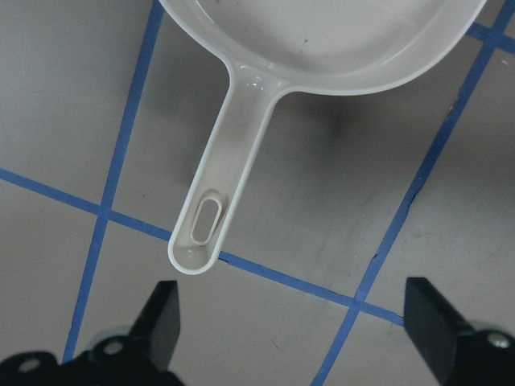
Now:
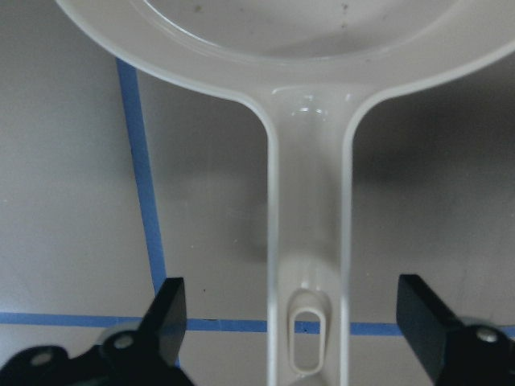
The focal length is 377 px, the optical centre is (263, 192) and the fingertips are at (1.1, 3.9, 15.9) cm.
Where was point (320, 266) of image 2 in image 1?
[229, 179]
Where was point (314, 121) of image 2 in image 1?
[257, 92]
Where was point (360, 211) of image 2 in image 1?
[271, 177]
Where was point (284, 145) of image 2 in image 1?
[234, 100]
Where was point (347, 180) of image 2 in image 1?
[262, 130]
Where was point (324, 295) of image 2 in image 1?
[226, 197]
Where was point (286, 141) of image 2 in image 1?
[236, 98]
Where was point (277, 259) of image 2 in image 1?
[206, 160]
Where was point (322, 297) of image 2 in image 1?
[224, 198]
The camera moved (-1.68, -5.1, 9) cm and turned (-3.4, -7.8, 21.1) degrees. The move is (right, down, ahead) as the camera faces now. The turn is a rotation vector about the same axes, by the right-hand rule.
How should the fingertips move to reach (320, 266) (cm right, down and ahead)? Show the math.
In image 1: (229, 179)
Lens distortion: small
With the camera's turn undone = (229, 179) rotated by (3.4, 7.8, -21.1) degrees = (273, 161)
Parallax in y = 161 - 266 = -105 px
Pixels from centre = 161 - 192 = -31 px
Depth = (focal length · move down - pixels from centre · move ahead) / parallax = (377 · (-5.1) - (-31) · 9) / (-105) = (-1922.7 - (-279)) / (-105) = -1643.7 / (-105) = 15.7 cm
Right of the camera = (x - centre x) · depth / focal length = (320 - 263) · 15.7 / 377 = 2.4 cm
Down from the camera = (y - centre y) · depth / focal length = (266 - 192) · 15.7 / 377 = 3.1 cm
From the fingertips = (right, down, depth) - fingertips = (2.4, 3.1, 15.7) - (1.1, 3.9, 15.9) = (1.3, -0.8, -0.2) cm
Between the fingers? yes
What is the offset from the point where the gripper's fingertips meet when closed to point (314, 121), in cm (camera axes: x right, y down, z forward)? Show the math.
In image 1: (257, 92)
Lens distortion: small
With the camera's turn undone = (257, 92) rotated by (3.4, 7.8, -21.1) degrees = (267, 68)
Parallax in y = 68 - 121 = -53 px
Pixels from centre = 68 - 192 = -124 px
Depth = (focal length · move down - pixels from centre · move ahead) / parallax = (377 · (-5.1) - (-124) · 9) / (-53) = (-1922.7 - (-1116)) / (-53) = -806.7 / (-53) = 15.2 cm
Right of the camera = (x - centre x) · depth / focal length = (314 - 263) · 15.2 / 377 = 2.1 cm
Down from the camera = (y - centre y) · depth / focal length = (121 - 192) · 15.2 / 377 = -2.9 cm
From the fingertips = (right, down, depth) - fingertips = (2.1, -2.9, 15.2) - (1.1, 3.9, 15.9) = (1.0, -6.8, -0.7) cm
Between the fingers? no
